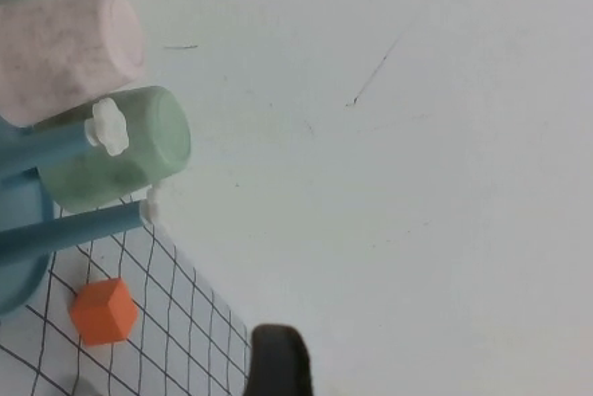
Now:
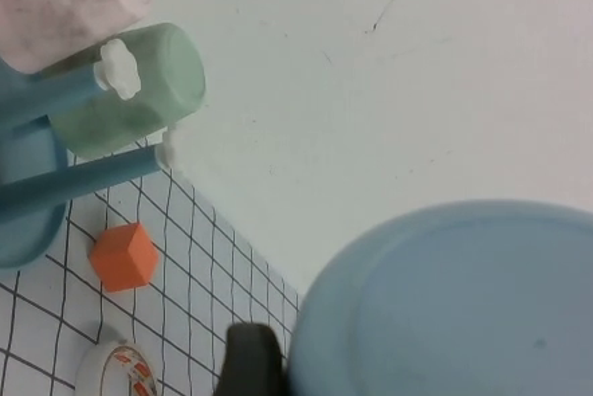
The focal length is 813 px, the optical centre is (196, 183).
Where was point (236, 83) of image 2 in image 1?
[222, 147]
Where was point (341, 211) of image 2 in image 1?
[319, 277]
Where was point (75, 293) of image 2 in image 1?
[54, 345]
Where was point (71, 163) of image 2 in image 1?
[57, 215]
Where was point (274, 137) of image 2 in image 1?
[256, 201]
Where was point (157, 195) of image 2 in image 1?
[139, 252]
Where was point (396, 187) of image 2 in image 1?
[373, 256]
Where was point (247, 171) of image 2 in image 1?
[229, 233]
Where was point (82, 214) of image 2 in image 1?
[65, 267]
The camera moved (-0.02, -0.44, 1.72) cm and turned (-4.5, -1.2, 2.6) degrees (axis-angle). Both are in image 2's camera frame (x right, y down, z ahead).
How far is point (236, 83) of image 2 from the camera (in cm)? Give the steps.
Match in image 1: (222, 147)
Lens distortion: small
Without the rotation = (222, 147) rotated by (4.5, 1.2, -2.6) degrees = (236, 81)
Shift in y = 81 - 83 = -2 px, too small to triangulate
Depth by eye ≈ 72.5 cm
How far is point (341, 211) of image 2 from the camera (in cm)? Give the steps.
Match in image 1: (319, 277)
Lens distortion: small
Without the rotation = (319, 277) rotated by (4.5, 1.2, -2.6) degrees = (338, 207)
Shift in y = 207 - 211 = -4 px, too small to triangulate
Depth by eye ≈ 90.8 cm
